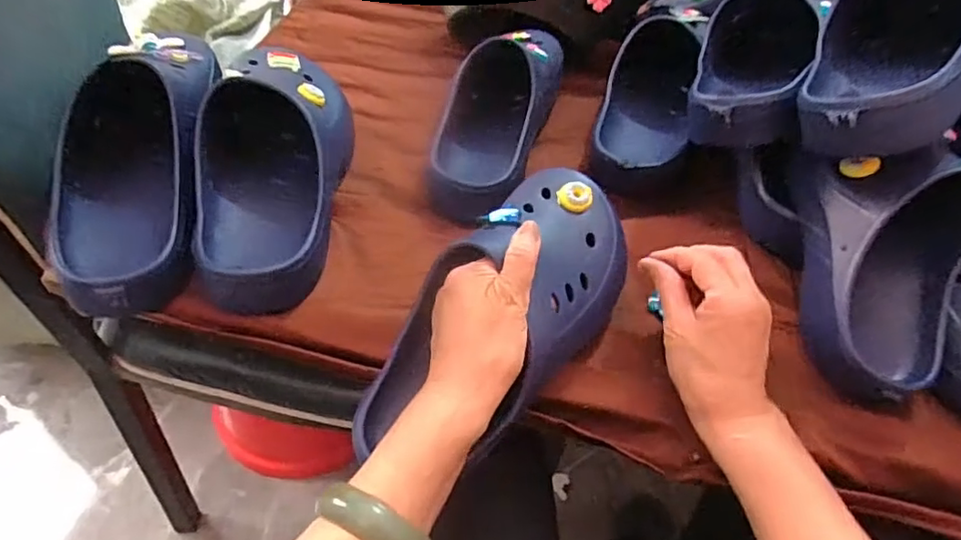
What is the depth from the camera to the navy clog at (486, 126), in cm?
57.5
